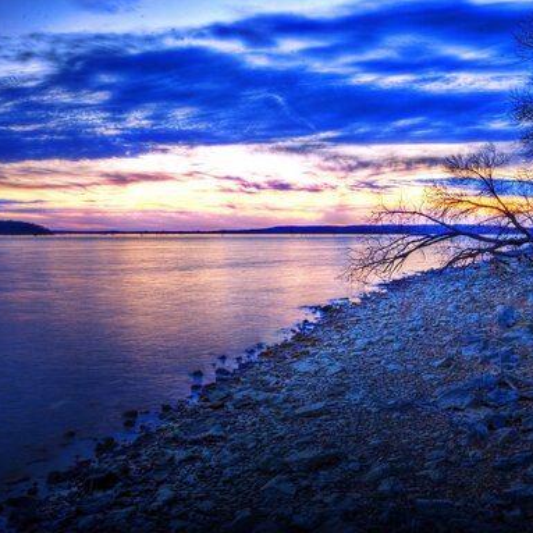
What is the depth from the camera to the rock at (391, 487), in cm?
553.1
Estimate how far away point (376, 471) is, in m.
5.832
